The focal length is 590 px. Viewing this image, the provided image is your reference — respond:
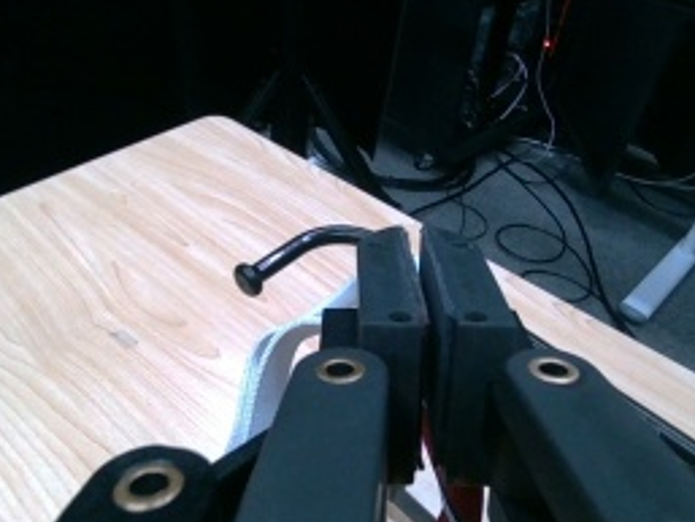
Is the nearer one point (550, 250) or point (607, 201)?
point (550, 250)

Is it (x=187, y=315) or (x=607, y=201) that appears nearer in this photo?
(x=187, y=315)

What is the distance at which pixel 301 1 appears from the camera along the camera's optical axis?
4.632 feet

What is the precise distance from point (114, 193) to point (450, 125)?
48.43 inches

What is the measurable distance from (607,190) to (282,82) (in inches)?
40.98

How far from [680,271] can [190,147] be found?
52.35 inches

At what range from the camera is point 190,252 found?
1.684 ft

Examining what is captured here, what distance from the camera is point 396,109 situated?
1.686 meters

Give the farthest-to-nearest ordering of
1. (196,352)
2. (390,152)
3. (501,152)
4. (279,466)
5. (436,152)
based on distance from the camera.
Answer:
(501,152) > (390,152) > (436,152) > (196,352) > (279,466)

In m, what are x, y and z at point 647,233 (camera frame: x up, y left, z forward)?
(0.078, -0.859, 1.651)

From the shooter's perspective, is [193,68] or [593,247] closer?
[193,68]

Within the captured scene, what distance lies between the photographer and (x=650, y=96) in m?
1.390

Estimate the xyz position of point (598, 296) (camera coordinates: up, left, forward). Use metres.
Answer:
(-0.088, -0.628, 1.447)

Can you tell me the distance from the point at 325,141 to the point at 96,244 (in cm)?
123.5

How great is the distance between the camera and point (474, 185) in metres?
1.787

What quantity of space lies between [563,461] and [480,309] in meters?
0.028

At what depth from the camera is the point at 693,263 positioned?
59.43 inches

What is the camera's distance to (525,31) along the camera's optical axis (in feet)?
5.855

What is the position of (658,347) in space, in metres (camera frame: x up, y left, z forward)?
(-0.199, -0.715, 1.327)

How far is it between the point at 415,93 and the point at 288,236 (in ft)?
3.951

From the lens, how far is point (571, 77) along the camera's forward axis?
1.761m

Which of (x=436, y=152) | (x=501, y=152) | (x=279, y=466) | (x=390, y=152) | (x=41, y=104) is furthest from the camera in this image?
(x=501, y=152)

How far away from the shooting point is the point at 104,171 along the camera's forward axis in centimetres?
60.0
